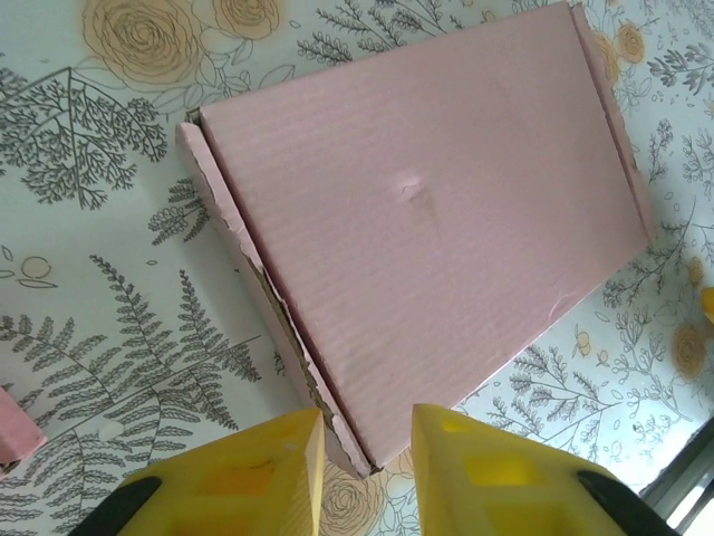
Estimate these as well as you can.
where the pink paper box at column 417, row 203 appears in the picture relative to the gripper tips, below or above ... above
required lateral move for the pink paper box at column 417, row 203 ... right
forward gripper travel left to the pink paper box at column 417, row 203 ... 8.9cm
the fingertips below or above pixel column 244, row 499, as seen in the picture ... above
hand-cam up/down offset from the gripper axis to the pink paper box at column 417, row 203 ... up 2.2cm
